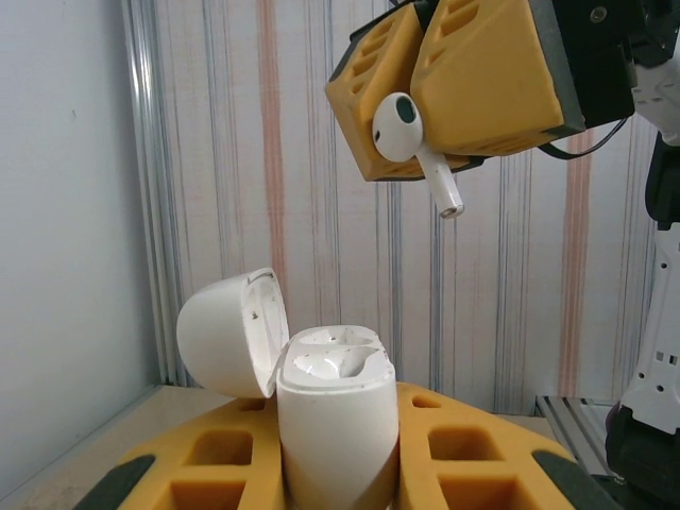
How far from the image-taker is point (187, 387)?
0.892 m

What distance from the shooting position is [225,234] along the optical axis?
0.831 meters

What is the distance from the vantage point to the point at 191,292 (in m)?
0.868

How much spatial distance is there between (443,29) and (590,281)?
722 mm

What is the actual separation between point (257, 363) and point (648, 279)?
0.806 metres

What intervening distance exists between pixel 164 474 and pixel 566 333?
79.2 centimetres

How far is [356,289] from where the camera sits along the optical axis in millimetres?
791

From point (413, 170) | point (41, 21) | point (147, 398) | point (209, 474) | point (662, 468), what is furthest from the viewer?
point (147, 398)

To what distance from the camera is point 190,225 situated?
843 millimetres

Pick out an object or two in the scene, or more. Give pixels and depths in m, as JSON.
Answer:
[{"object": "open white charging case", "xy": [338, 425], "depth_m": 0.064}]

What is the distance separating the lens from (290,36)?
29.27 inches

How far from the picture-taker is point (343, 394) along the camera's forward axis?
0.213 feet

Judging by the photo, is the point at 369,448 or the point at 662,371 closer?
the point at 369,448

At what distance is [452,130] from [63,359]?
2.688 feet

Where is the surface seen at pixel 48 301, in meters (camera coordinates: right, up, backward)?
(-0.475, -0.076, -0.680)

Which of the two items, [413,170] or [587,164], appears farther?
[587,164]

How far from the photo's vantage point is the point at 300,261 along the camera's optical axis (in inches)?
31.76

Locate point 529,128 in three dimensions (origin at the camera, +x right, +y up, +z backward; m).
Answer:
(0.048, 0.031, -0.102)
